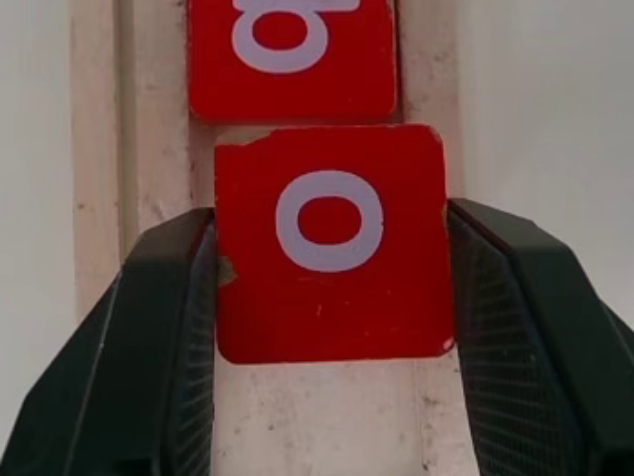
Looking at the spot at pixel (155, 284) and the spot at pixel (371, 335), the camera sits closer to the spot at pixel (155, 284).
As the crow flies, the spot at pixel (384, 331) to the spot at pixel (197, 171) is 36 millimetres.
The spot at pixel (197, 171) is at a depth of 107 millimetres.
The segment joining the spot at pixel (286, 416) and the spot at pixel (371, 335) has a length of 26 millimetres.
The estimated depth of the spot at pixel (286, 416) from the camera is 113 millimetres.
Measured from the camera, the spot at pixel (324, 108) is 101 millimetres away.
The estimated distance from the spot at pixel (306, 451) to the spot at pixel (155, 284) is 50 millimetres.
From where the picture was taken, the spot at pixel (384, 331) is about 95 millimetres away.
